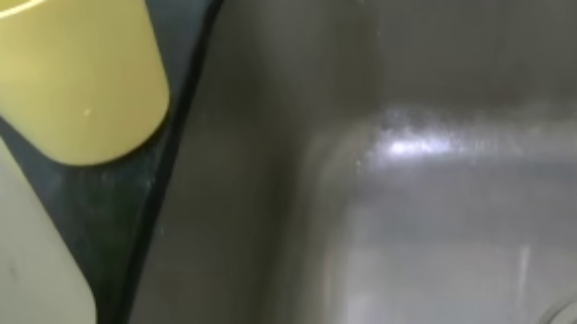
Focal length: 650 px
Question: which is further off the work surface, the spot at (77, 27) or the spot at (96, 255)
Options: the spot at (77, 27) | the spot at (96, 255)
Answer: the spot at (77, 27)

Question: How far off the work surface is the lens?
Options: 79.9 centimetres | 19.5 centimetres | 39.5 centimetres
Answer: 19.5 centimetres

